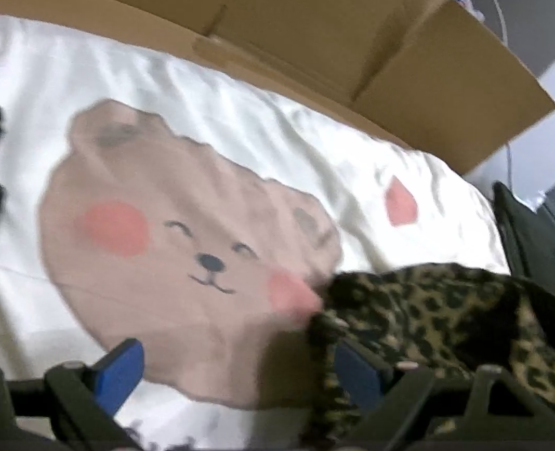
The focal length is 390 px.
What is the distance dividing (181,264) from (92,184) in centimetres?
7.5

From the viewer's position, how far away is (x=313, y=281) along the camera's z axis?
0.268 meters

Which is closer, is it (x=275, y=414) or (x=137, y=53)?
(x=275, y=414)

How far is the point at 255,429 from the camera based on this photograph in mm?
185

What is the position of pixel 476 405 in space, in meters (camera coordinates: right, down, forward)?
(0.045, 0.038, 0.069)

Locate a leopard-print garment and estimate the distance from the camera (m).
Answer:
(456,319), 0.258 m

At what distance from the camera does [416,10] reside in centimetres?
40.3

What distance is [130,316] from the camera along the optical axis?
18.6cm

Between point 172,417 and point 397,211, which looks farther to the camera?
point 397,211

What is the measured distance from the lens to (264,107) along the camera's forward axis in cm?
36.1

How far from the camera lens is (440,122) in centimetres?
51.0

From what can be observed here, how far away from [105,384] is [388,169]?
1.307 ft

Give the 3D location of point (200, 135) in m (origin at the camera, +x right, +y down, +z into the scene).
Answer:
(-0.059, -0.071, 0.290)

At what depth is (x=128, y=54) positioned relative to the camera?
1.007 feet

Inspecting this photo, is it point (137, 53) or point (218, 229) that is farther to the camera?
point (137, 53)

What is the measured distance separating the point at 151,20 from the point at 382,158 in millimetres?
330

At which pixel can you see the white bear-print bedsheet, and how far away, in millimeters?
[149,96], 286 millimeters

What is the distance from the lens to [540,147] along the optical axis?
535 mm

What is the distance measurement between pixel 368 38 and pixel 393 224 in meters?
0.245
